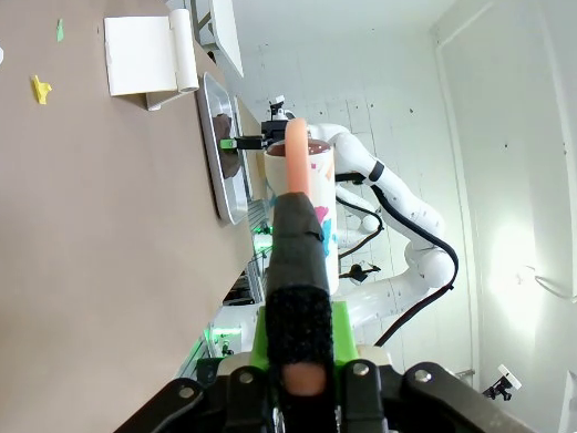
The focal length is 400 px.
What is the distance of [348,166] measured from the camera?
0.93 m

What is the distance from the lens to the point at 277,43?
4.12 meters

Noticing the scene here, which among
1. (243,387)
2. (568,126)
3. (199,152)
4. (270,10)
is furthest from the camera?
(270,10)

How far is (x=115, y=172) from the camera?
0.42 metres

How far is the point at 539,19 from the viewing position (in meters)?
2.13

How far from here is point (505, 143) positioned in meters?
2.99

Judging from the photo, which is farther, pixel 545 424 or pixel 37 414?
pixel 545 424

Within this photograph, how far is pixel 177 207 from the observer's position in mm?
621

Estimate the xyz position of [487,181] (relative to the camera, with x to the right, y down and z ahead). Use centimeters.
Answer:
(184.7, -33.9, 339.2)

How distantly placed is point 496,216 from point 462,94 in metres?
1.27

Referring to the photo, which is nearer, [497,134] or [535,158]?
[535,158]

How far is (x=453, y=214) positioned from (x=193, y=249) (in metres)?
3.89

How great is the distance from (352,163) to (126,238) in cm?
61.3

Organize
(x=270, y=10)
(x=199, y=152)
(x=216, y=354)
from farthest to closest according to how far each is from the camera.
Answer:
(x=270, y=10) > (x=216, y=354) > (x=199, y=152)

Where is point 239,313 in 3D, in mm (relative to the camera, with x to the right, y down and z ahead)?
(-143, 284, 1137)

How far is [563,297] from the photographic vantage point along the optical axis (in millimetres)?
2351

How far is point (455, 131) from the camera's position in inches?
155.42

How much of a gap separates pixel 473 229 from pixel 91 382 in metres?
4.12

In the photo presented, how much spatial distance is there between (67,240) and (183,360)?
28.3cm

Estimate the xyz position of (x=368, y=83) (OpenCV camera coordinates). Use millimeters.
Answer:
(845, -1428, 4067)

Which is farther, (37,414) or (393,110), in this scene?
(393,110)

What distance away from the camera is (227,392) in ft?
0.32

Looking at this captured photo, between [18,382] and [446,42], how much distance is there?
4.35 metres
